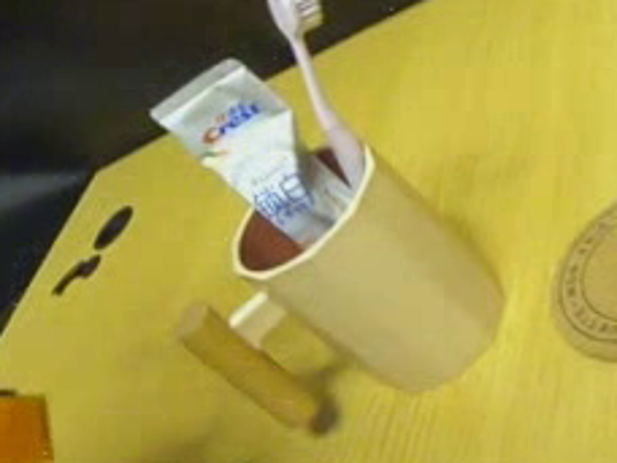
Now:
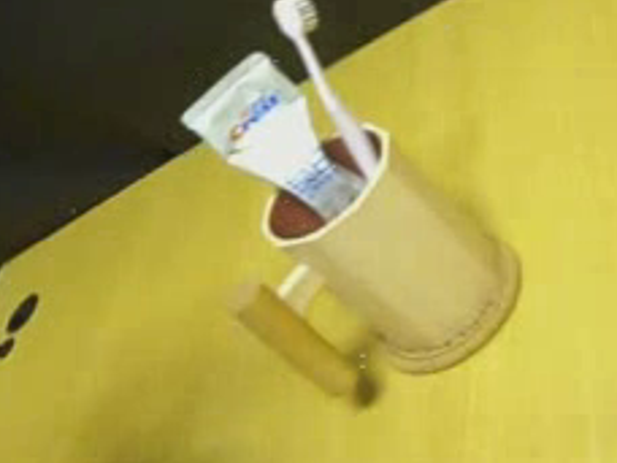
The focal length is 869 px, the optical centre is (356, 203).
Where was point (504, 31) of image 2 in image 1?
out of view
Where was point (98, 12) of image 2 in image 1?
out of view
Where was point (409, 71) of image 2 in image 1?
out of view
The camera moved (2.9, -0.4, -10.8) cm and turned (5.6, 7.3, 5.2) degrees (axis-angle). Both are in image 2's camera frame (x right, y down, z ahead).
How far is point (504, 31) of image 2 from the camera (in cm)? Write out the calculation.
Match in image 1: out of view, so can't triangulate
Depth by eye ≈ 61.3 cm
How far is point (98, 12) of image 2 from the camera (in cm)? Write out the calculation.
Match in image 1: out of view, so can't triangulate
Depth by eye ≈ 68.7 cm
